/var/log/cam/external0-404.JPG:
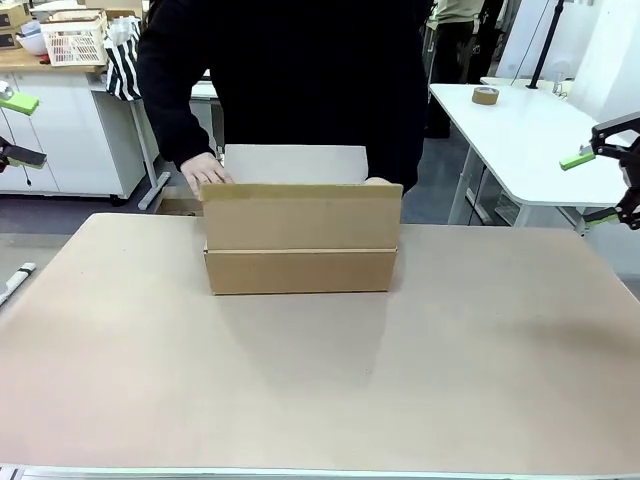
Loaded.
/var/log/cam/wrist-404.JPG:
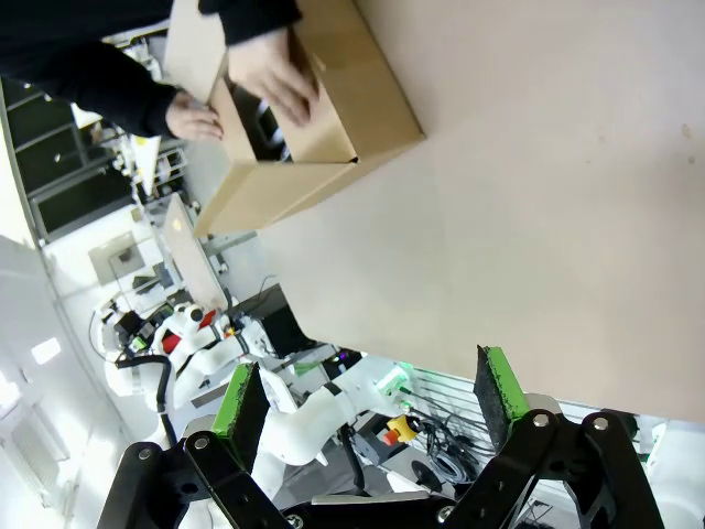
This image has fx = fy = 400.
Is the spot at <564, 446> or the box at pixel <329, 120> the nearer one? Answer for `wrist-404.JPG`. The spot at <564, 446>.
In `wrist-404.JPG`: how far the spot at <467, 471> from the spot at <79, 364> 511.6 centimetres.
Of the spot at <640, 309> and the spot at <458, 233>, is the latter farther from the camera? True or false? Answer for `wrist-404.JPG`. True.
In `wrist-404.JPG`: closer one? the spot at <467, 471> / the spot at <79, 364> The spot at <467, 471>.
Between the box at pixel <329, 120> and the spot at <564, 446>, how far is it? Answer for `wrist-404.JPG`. 37.4 centimetres.
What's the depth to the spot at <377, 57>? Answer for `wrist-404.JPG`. 41.5 centimetres.
